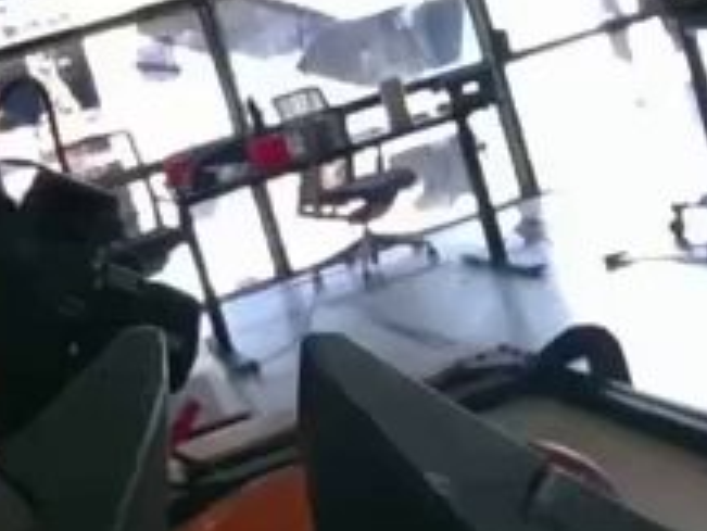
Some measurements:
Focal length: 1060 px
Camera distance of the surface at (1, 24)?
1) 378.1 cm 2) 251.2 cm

1) 378.1 cm

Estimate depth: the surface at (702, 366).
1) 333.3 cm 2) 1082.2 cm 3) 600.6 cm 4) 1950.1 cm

1) 333.3 cm

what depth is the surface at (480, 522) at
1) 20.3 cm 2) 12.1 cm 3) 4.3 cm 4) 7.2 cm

4) 7.2 cm

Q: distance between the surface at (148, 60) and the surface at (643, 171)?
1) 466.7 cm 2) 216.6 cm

2) 216.6 cm

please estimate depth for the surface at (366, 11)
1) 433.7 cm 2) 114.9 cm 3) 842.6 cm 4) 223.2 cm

1) 433.7 cm

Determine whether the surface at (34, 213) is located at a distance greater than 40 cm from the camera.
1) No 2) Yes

2) Yes

